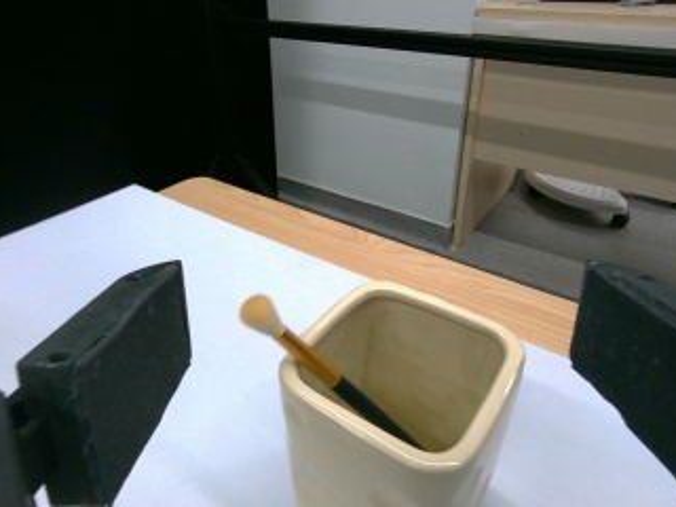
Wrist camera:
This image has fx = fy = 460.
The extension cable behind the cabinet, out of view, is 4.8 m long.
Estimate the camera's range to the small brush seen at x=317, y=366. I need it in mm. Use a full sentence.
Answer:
From where the picture was taken, the small brush seen at x=317, y=366 is about 185 mm away.
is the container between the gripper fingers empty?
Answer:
No, a brush is in it.
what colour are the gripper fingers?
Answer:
The gripper fingers are black.
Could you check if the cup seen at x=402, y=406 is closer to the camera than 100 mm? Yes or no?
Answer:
No
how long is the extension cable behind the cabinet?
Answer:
The extension cable is 4.8 m long.
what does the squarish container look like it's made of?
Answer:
It looks like glazed ceramic.
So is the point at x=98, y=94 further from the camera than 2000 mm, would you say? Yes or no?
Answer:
No
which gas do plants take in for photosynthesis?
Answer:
Carbon dioxide
